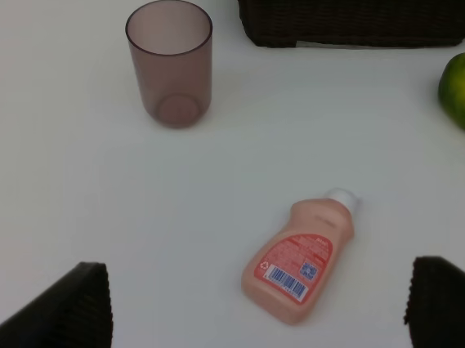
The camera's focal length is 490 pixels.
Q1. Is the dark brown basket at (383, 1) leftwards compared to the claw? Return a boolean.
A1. False

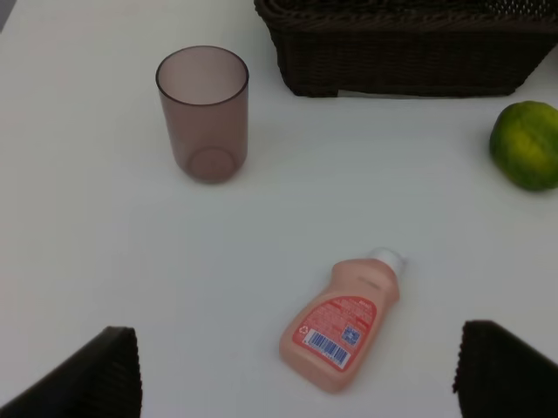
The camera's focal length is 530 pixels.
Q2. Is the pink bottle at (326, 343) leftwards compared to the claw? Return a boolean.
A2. False

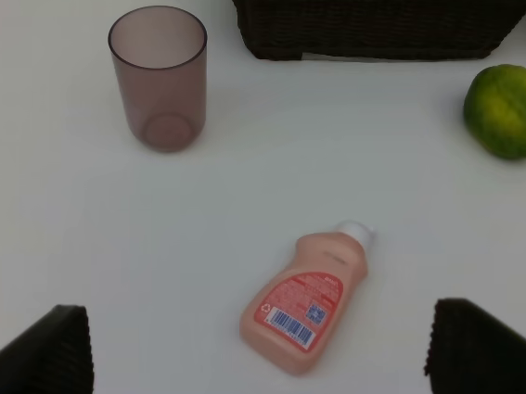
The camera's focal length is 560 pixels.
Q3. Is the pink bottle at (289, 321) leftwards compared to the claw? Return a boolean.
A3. False

